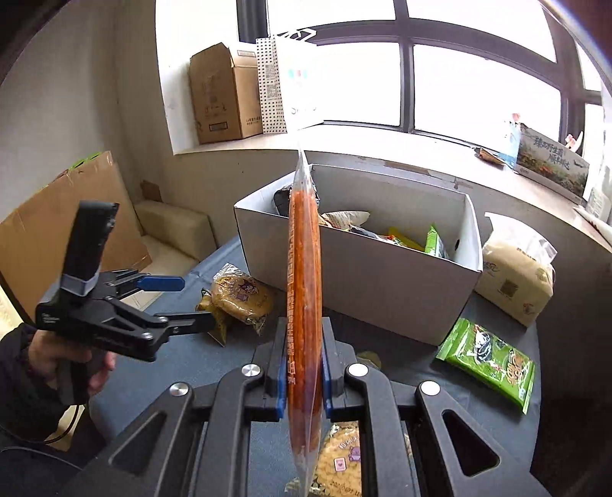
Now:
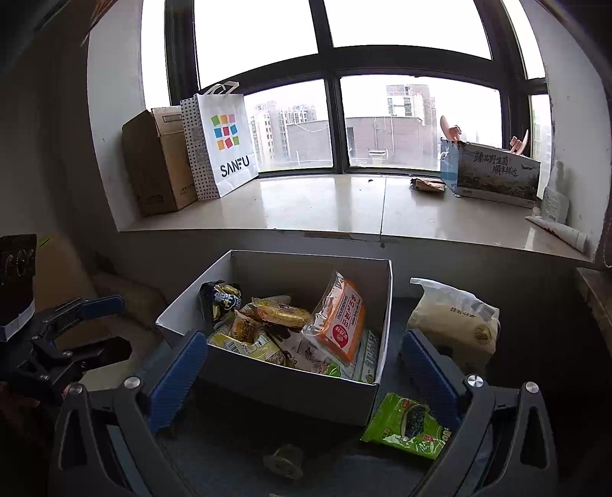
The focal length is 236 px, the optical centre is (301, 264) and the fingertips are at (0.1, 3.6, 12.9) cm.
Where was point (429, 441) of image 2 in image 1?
[496, 370]
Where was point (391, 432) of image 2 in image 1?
[465, 353]
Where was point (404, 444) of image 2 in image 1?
[477, 367]
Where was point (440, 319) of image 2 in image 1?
[509, 253]
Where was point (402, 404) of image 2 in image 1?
[473, 329]
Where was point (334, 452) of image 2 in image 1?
[407, 369]
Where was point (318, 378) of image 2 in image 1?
[421, 258]
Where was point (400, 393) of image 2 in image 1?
[470, 320]
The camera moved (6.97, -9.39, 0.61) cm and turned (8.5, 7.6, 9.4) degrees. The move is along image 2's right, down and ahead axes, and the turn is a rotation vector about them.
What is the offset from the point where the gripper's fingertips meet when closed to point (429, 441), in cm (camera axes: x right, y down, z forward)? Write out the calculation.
Match in image 1: (496, 370)
Lens distortion: too large to triangulate
Depth ≈ 18.5 cm
Right of the camera ≈ 14.8 cm
Down from the camera ≈ 20.5 cm
From the fingertips = (right, down, depth) - fingertips = (14.8, 20.5, 18.5) - (0.1, 3.6, 12.9) = (14.7, 16.9, 5.6) cm
Between the fingers? no
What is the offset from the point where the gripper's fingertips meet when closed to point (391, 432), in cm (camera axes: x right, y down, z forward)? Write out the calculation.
Match in image 1: (465, 353)
Lens distortion: too large to triangulate
Depth ≈ 20.9 cm
Right of the camera ≈ 10.5 cm
Down from the camera ≈ 19.6 cm
From the fingertips = (right, down, depth) - fingertips = (10.5, 19.6, 20.9) - (0.1, 3.6, 12.9) = (10.4, 16.0, 8.0) cm
Between the fingers? no
